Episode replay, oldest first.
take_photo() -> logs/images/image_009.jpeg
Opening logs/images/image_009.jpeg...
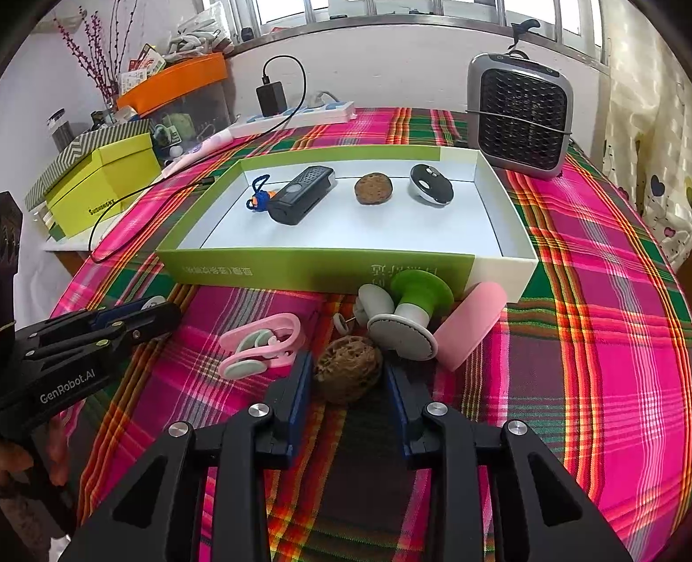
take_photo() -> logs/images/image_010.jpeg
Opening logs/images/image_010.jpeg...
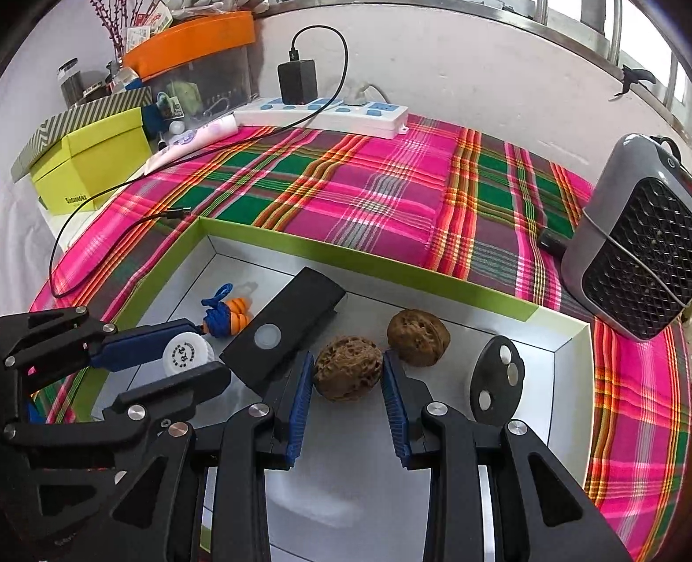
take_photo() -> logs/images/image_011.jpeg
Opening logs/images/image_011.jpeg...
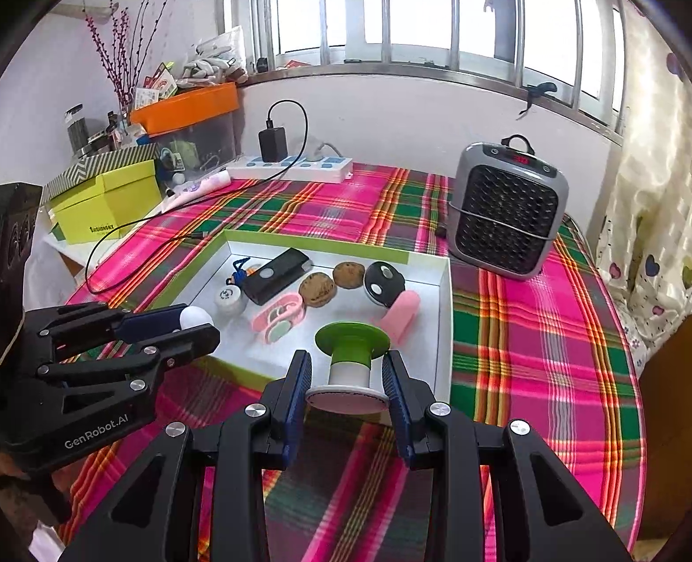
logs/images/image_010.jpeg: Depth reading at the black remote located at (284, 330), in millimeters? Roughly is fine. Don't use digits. One hundred nineteen millimetres
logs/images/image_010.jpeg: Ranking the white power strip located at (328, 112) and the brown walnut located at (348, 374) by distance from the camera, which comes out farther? The white power strip
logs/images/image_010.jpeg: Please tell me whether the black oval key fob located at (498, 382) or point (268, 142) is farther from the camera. Point (268, 142)
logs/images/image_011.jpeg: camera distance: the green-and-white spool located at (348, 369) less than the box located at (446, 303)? Yes
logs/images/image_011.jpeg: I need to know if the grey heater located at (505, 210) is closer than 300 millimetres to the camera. Yes
